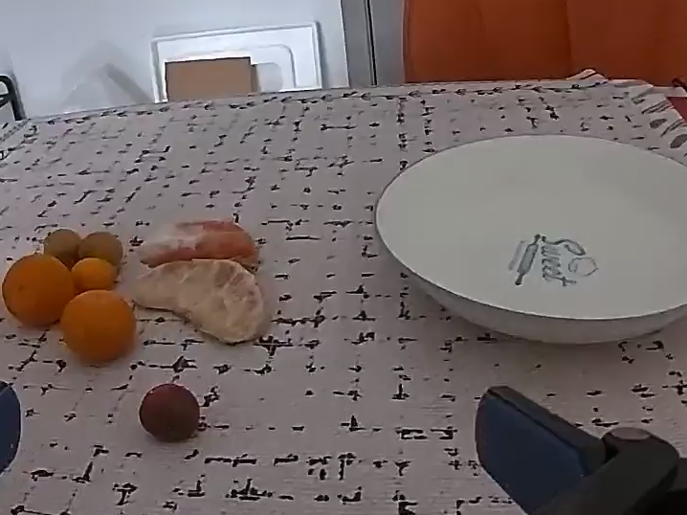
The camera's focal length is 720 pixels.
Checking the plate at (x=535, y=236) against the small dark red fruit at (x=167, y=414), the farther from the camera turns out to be the plate.
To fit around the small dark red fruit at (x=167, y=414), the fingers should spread 2.7 centimetres.
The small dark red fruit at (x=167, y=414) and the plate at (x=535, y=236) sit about 24.0 centimetres from each other.
